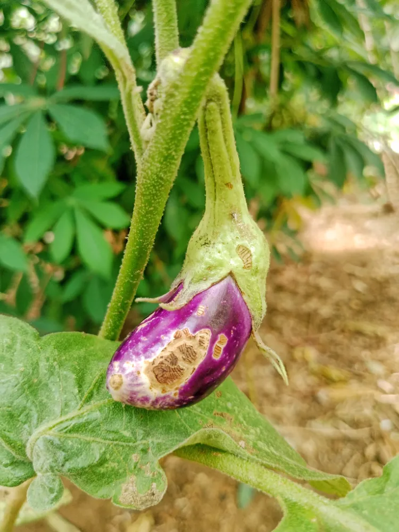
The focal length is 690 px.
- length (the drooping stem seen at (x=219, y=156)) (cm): 6.3
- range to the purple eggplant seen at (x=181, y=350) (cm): 29.5
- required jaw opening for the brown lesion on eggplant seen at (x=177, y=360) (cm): 1.6
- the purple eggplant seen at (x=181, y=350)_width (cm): 4.2
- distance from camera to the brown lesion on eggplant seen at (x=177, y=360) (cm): 29.5
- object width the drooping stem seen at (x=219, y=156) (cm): 1.5
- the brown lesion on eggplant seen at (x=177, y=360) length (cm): 3.5
